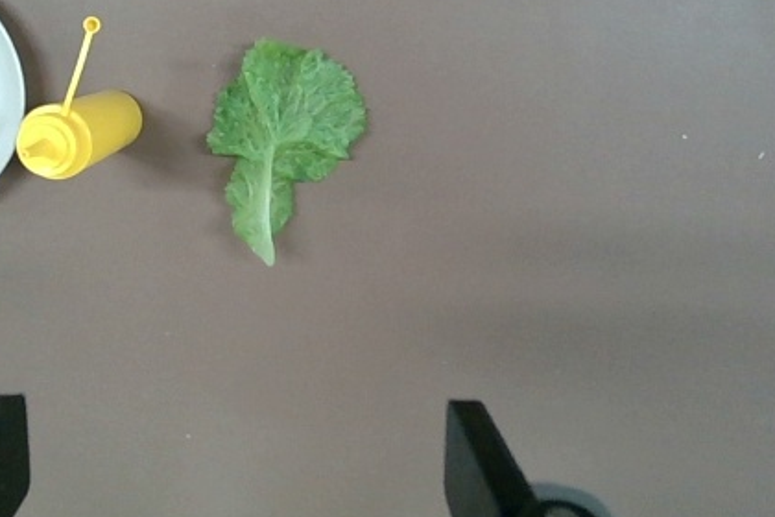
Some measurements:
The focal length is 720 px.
> If a sheet slid horizontally across the camera's lens and covered the leaf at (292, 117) before the yellow squeeze bottle at (71, 135), which side did it come in from, right or left?
right
> If x-coordinates increased from the right edge toward the left edge, would the leaf have a higher x-coordinate than the yellow squeeze bottle at (71, 135)?
no
